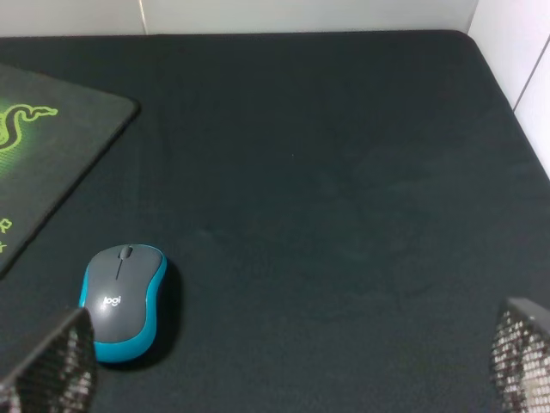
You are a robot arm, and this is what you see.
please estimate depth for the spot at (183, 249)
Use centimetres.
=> 43.3 cm, roughly.
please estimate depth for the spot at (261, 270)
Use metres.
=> Close to 0.422 m.
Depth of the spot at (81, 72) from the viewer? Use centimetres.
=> It's about 58.2 cm away.
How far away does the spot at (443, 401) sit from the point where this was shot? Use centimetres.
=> It's roughly 36.0 cm from the lens.
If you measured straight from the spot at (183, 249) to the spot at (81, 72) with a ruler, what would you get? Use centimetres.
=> Estimated: 27.4 cm.
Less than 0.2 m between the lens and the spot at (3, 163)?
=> no
